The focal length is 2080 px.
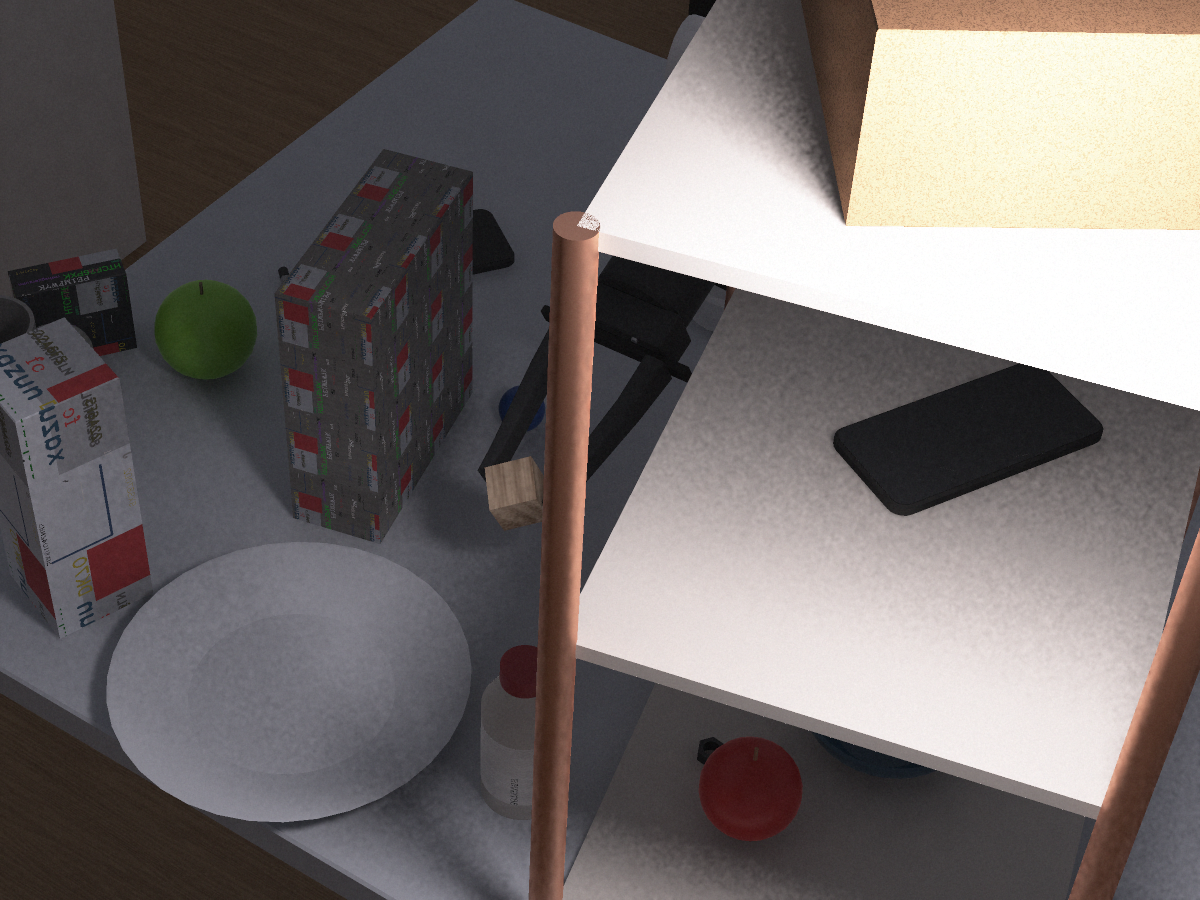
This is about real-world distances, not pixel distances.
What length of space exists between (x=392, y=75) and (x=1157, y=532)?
96.6 cm

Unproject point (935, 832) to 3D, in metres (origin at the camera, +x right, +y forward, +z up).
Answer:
(0.206, 1.274, -0.235)

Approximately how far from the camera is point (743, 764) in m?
1.23

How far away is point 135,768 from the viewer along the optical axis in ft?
4.34

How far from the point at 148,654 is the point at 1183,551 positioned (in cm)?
72.0

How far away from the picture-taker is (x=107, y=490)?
131.3 cm

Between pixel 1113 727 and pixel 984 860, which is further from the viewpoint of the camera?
pixel 984 860

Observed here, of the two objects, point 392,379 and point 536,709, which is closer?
point 536,709

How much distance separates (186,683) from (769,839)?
1.270 ft

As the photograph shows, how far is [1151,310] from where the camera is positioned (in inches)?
32.68

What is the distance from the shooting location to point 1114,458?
1.14 m

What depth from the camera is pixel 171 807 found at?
239.0 cm

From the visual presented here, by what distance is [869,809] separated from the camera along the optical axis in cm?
128.5

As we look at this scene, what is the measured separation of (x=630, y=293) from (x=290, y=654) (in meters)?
0.33

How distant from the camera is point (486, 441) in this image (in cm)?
152.0

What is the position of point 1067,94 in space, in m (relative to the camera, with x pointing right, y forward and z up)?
(0.184, 0.818, 0.140)

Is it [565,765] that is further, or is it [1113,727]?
[565,765]
